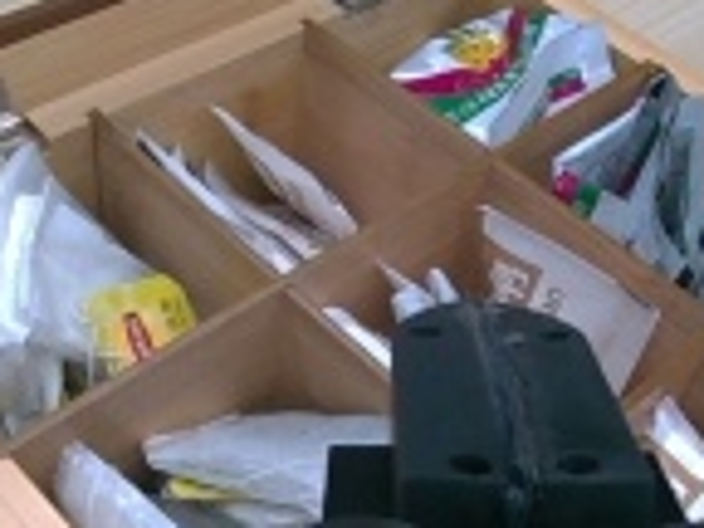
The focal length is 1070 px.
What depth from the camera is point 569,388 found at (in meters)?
0.098

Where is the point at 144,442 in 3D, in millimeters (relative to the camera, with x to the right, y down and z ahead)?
(-43, 38, 223)

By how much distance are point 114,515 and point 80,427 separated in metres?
0.022

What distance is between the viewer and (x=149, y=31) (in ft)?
0.917

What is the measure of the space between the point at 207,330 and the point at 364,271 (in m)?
0.046

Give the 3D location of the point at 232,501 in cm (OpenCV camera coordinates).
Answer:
(-2.3, 4.6, 20.3)

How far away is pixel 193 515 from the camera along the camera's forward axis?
0.210m

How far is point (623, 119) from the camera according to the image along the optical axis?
284 millimetres

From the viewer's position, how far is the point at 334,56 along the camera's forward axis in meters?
0.296

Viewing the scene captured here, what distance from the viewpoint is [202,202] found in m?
0.247

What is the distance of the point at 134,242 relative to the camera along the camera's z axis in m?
0.270

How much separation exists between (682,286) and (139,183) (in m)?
0.131

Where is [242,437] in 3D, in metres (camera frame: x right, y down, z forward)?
(-0.021, 0.035, 0.209)

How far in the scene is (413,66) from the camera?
12.61 inches

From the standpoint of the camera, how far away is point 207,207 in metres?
0.246

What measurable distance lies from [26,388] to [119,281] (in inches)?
1.48
